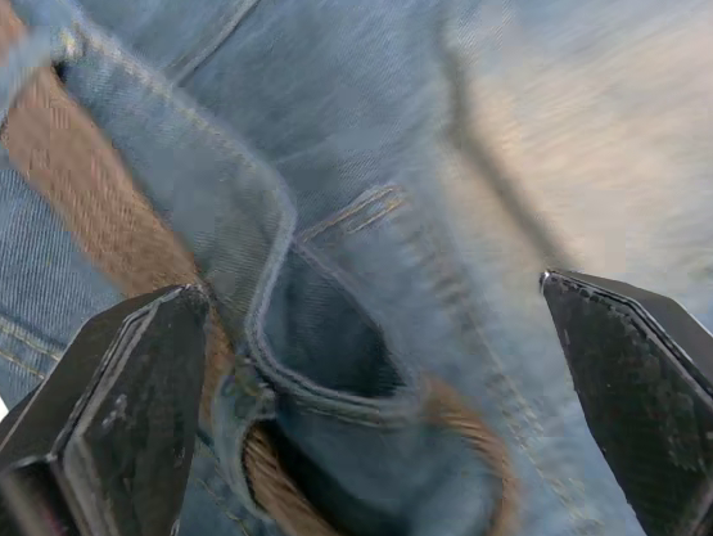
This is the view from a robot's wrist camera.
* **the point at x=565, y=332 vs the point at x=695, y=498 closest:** The point at x=695, y=498.
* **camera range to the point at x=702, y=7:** 19.5 centimetres.
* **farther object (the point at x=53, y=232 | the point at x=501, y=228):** The point at x=501, y=228.
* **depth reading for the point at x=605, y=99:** 19.2 centimetres.
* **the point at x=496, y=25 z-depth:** 18.7 centimetres.
